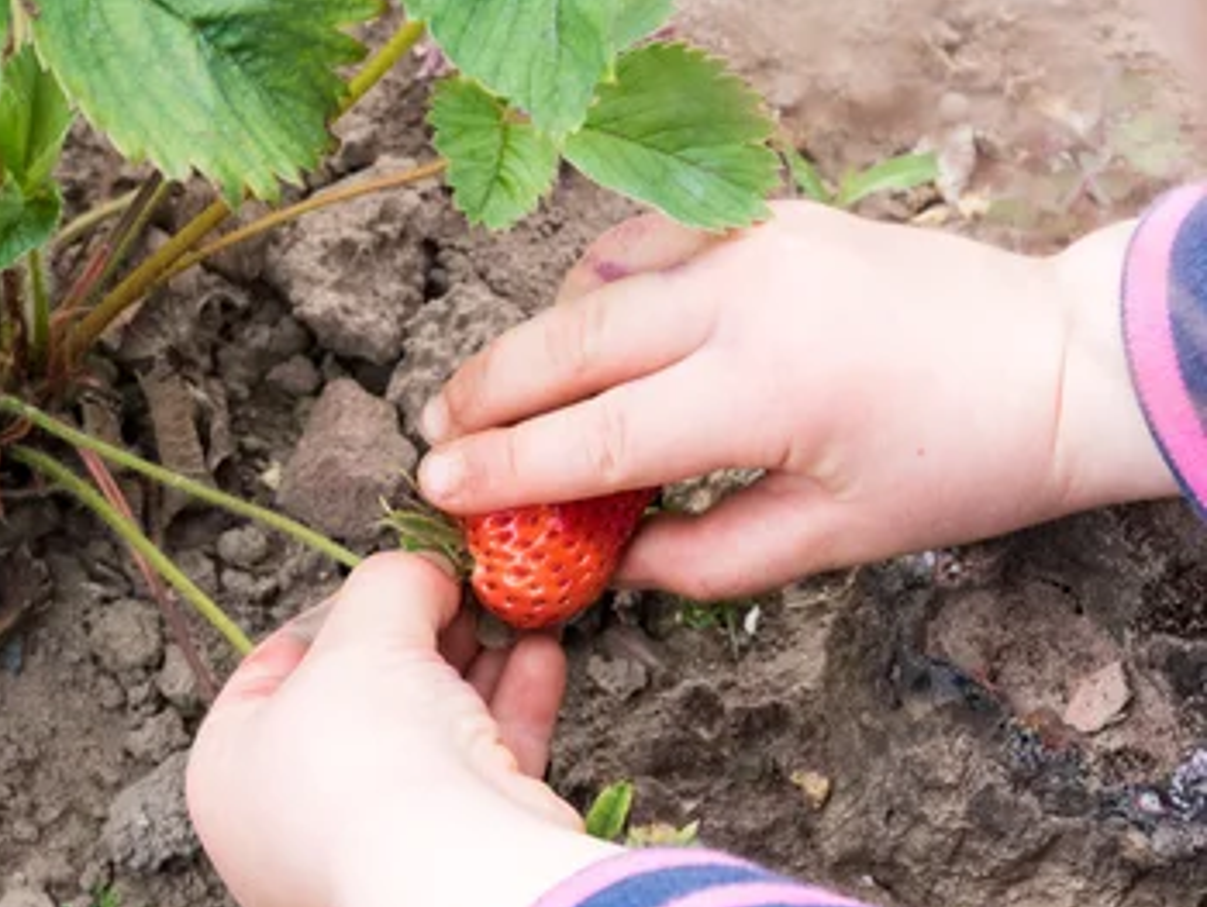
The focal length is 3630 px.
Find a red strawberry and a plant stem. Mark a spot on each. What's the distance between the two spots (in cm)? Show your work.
Red strawberry: pixel (550, 556), depth ≈ 53.7 cm
Plant stem: pixel (177, 481), depth ≈ 58.6 cm
Gap across the image ≈ 6.1 cm
Depth gap = 58.6 - 53.7 = 4.9 cm
Total distance = √(gap across the image² + depth gap²) = √(6.1² + 4.9²) = 7.8 cm
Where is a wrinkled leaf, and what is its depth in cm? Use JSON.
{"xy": [201, 5], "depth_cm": 50.8}
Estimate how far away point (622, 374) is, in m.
0.54
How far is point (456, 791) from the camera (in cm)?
50.0
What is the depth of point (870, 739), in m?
0.59
